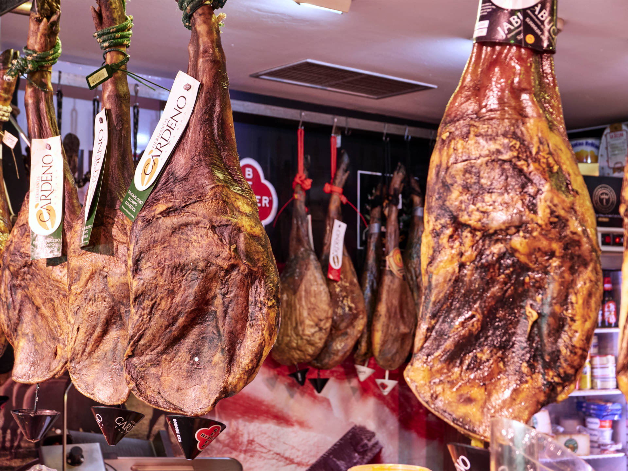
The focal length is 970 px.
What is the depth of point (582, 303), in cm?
136.0
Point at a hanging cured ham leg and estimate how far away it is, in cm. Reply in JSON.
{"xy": [505, 249], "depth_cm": 139.3}
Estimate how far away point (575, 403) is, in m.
4.120
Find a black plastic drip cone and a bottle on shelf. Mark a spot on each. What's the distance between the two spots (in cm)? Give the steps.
Black plastic drip cone: pixel (194, 432), depth ≈ 160.5 cm
Bottle on shelf: pixel (609, 305), depth ≈ 394.4 cm
Difference across the image ≈ 140.3 cm
Depth difference = 394.4 - 160.5 = 233.9 cm
Straight-line distance = sqrt(difference across the image^2 + depth difference^2) = sqrt(140.3^2 + 233.9^2) = 272.8 cm
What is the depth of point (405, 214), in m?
3.938
